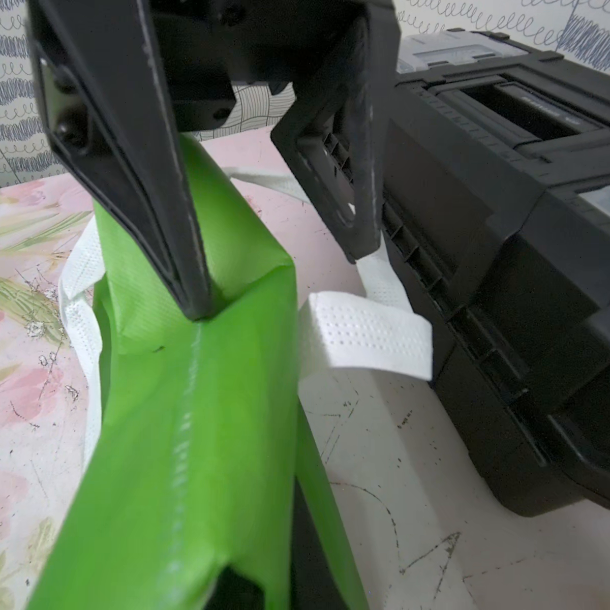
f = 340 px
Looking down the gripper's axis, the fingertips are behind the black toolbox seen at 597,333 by 6.2cm.
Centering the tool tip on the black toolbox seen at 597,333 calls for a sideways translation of 13.9cm right.
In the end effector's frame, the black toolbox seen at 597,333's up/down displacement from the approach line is 1.0cm up.
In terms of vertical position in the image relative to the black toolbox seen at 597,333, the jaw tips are further down.
